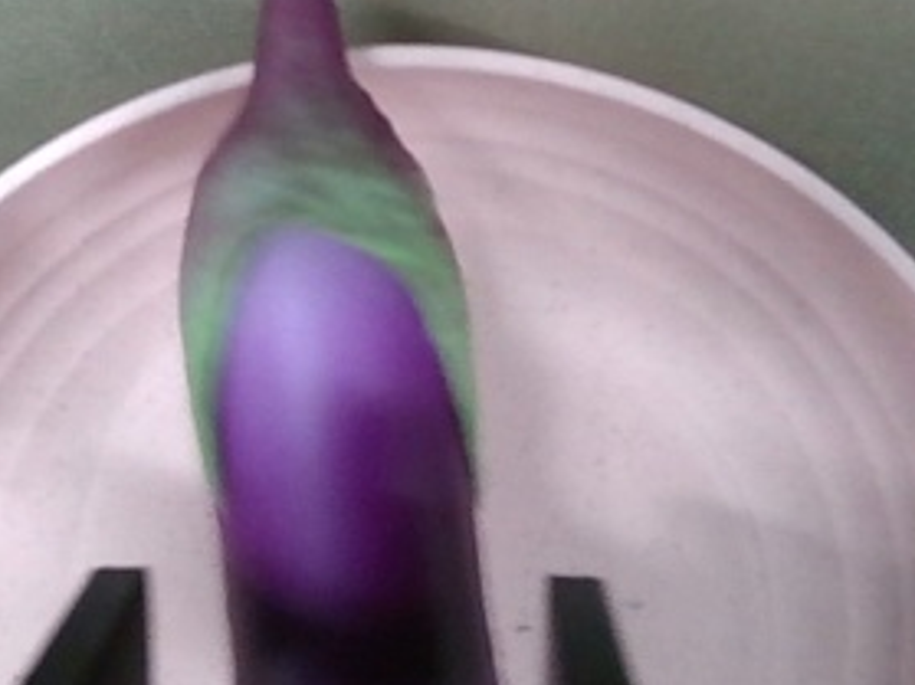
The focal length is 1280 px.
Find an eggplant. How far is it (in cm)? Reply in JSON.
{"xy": [323, 358], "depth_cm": 13.8}
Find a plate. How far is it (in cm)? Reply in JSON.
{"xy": [742, 394], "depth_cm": 20.3}
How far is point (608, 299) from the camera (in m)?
0.201
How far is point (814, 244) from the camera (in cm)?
18.5
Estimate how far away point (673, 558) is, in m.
0.208
